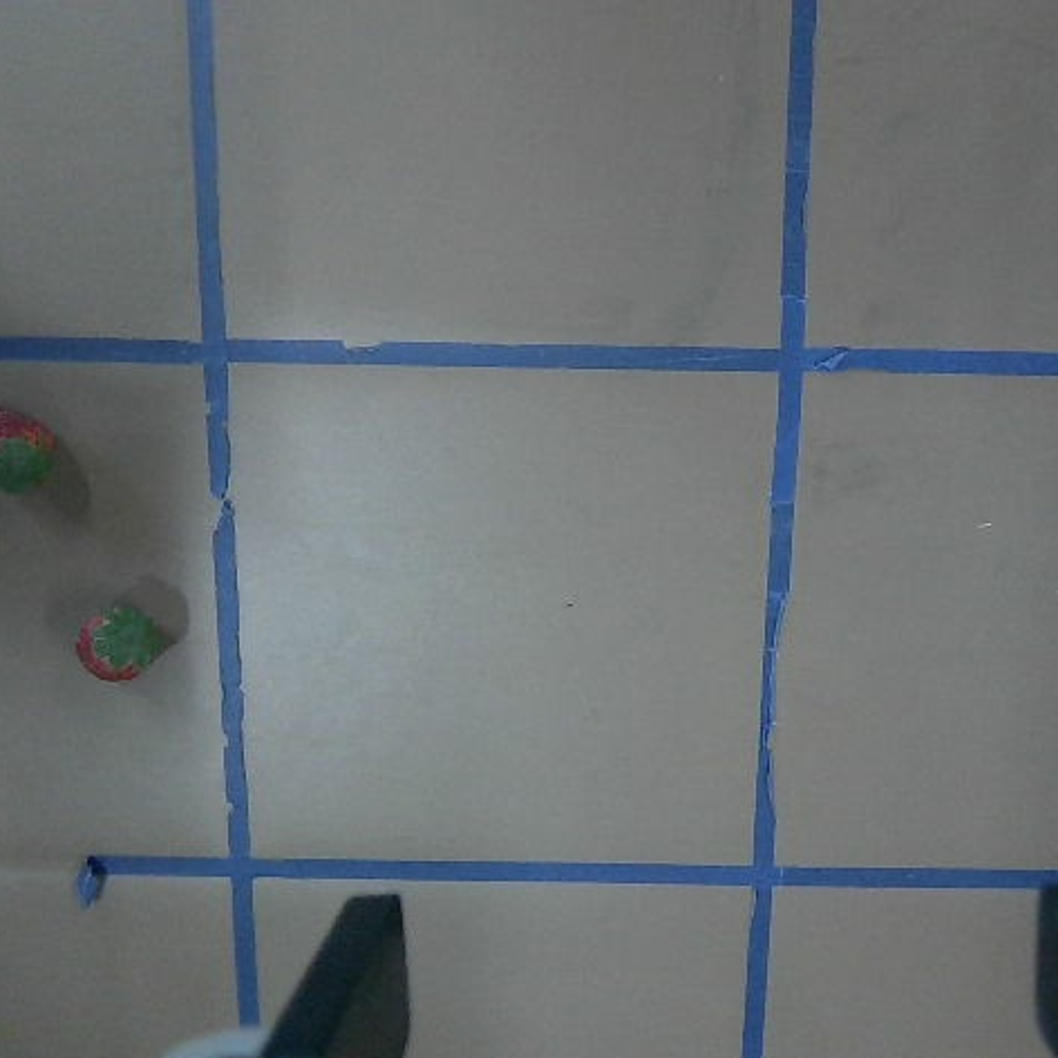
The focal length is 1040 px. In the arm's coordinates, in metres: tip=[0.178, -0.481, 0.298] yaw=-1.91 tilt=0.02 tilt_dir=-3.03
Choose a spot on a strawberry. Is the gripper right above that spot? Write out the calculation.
Strawberry: at (14, 448)
Where the gripper would land: (663, 585)
Error right in the image ≈ -0.263 m
Error up in the image ≈ 0.068 m
Image right, in the arm's axes = (cos(yaw), sin(yaw)) = (cos(-1.91), sin(-1.91)) = (-0.333, -0.943)
Image up, in the arm's axes = (-sin(yaw), cos(yaw)) = (0.943, -0.333)
Move = error right * image right + error up * image up = -0.263 * (-0.333, -0.943) + 0.068 * (0.943, -0.333) = (0.152, 0.225) m
Goal = tip + move = (0.178, -0.481) + (0.152, 0.225) = (0.330, -0.256) m
Distance to move = sqrt(0.152^2 + 0.225^2) = 0.272 m
Lined up (within 0.02 m)? 0.272 >= 0.02, so no
